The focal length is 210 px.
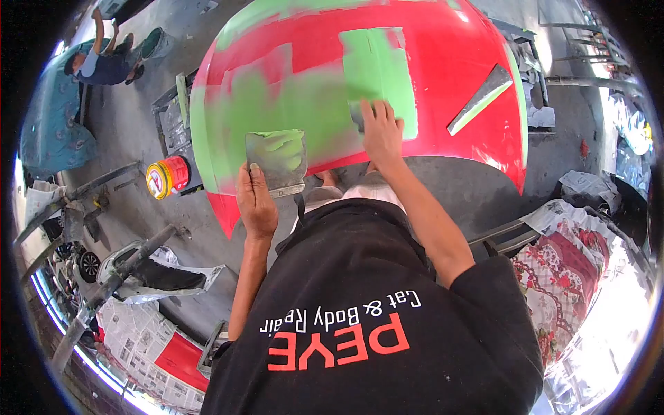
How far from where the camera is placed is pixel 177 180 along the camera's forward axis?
2.127ft

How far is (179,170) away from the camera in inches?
25.70

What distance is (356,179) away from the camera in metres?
1.419

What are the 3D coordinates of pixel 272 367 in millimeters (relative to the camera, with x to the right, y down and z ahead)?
(-70, 166, 175)

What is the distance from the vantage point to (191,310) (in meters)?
2.208

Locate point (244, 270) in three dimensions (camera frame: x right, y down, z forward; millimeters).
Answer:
(-171, 106, 350)

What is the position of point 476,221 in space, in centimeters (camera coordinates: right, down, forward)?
(110.5, 7.6, 144.3)

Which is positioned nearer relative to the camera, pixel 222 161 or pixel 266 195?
pixel 266 195

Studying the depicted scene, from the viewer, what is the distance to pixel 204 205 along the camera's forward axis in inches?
65.73

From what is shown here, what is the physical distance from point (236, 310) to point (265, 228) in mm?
174

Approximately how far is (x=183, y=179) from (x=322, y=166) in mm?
607

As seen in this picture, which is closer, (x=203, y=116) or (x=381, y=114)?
(x=381, y=114)

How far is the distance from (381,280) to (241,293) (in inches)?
9.95

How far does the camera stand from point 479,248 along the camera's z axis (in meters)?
1.089

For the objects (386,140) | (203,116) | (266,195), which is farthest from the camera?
(203,116)

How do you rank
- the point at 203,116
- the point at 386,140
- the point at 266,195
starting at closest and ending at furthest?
the point at 266,195 < the point at 386,140 < the point at 203,116

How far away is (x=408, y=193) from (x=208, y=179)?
69.8 centimetres

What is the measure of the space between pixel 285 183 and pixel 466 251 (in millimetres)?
370

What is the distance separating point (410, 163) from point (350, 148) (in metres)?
0.921

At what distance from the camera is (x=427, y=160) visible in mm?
1321

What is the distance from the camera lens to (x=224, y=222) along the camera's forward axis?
804mm

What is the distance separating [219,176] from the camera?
2.181ft
